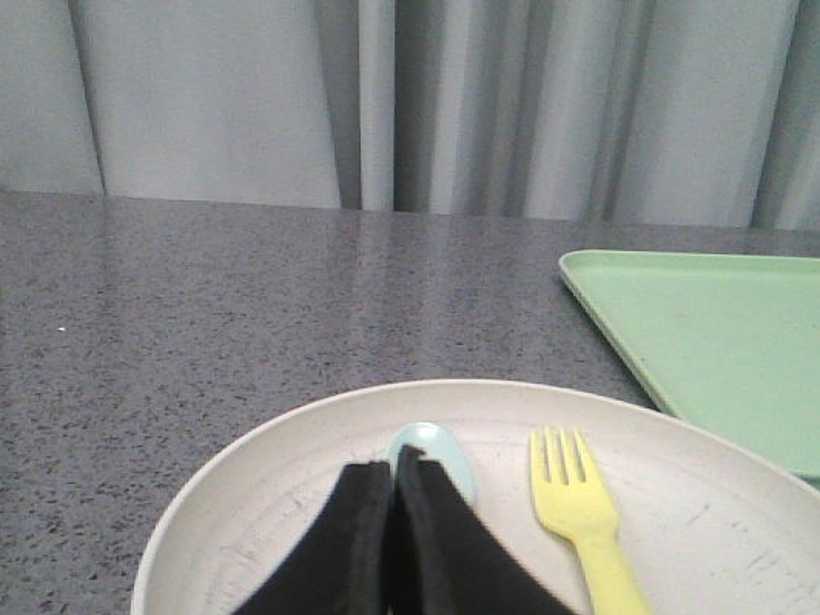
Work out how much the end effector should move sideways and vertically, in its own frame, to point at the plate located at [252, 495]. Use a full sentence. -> Aligning the claw with the plate located at [252, 495] in the gripper's own frame takes 0.042 m to the left and 0.057 m down.
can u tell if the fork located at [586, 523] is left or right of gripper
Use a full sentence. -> With the gripper as reference, the fork located at [586, 523] sits to the right.
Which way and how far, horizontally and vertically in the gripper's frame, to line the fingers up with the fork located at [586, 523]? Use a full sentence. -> The alignment correction needed for the fork located at [586, 523] in the gripper frame is 0.064 m to the right and 0.069 m down.
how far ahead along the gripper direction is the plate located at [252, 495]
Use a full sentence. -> Measured along the approach axis, the fingertips are short of the plate located at [252, 495] by 0.108 m.
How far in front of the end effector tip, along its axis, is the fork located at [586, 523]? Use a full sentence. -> Along where the gripper points, the separation between its tips and the fork located at [586, 523] is 0.110 m.
